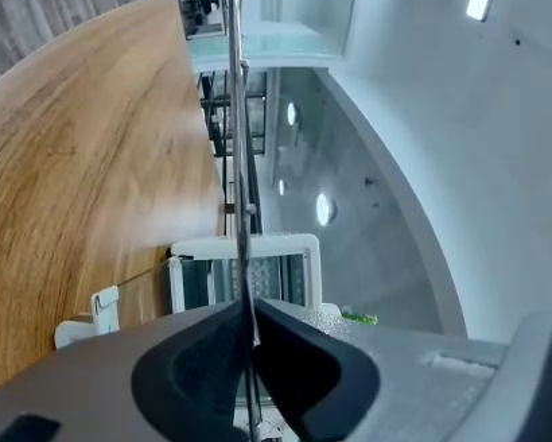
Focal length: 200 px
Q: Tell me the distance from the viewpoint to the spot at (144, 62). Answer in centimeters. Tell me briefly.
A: About 23.4 cm from the camera.
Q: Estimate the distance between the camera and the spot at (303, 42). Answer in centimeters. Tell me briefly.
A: That's 220.3 cm.
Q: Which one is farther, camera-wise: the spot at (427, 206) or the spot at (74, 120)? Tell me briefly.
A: That would be the spot at (427, 206).
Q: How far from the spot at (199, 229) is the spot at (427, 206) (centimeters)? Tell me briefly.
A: Estimated: 158.9 cm.
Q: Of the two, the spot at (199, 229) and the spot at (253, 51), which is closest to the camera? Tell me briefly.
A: Should be the spot at (199, 229).
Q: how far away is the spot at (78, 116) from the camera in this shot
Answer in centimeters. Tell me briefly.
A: Its depth is about 12.8 cm.
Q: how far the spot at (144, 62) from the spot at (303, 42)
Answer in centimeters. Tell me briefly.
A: Roughly 301.2 cm in a straight line.
